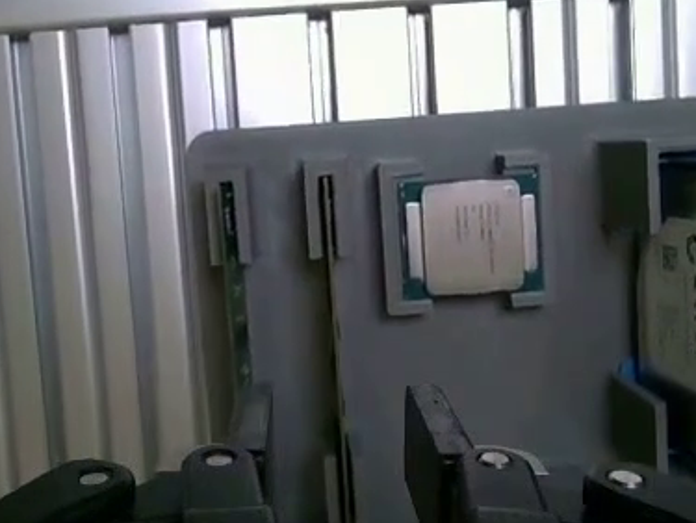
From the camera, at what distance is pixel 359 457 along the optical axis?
293 mm

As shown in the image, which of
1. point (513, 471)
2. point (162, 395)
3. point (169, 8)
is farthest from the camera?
point (162, 395)

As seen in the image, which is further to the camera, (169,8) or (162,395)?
(162,395)

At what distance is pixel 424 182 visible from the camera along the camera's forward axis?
0.28m

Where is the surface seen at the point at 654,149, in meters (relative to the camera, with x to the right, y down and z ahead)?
(0.104, -0.039, 0.256)

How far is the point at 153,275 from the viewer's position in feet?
0.96

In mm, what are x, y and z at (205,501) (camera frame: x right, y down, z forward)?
(-19, 31, 96)

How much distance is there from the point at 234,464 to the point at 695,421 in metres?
0.21

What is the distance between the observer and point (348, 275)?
11.45 inches

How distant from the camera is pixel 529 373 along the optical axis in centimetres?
30.3

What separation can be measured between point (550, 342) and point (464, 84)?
4.27 inches

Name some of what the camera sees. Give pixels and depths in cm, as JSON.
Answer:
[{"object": "holder", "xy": [567, 375], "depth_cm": 30.4}]

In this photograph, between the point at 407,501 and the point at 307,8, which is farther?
the point at 407,501

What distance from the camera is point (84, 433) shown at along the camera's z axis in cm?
29.9

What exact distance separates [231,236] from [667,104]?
178 millimetres

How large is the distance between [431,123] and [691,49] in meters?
0.11

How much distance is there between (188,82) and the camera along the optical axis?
283mm

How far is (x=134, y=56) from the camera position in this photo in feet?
0.92
